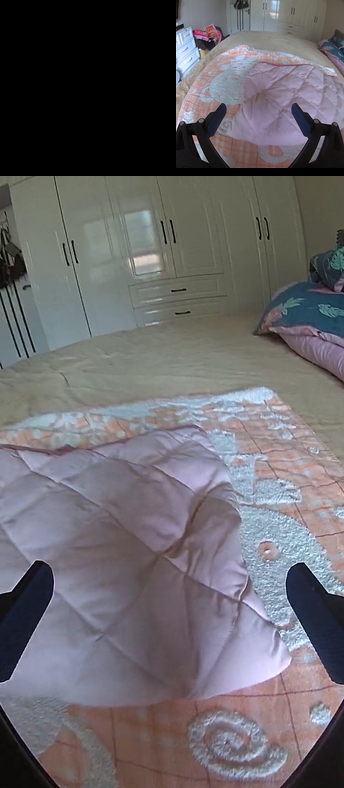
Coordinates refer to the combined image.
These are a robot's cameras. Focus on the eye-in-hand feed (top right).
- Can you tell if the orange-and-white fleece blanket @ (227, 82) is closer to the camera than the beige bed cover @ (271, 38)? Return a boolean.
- true
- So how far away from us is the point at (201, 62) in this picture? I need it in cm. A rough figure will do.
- Close to 44 cm.
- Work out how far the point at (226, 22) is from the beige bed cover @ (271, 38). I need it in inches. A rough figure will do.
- Around 103 in.
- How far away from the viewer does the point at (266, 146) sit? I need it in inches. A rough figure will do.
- Looks like 6 in.
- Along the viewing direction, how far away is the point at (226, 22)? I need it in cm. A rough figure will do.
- Roughly 219 cm.
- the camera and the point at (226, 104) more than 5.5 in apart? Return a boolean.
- true
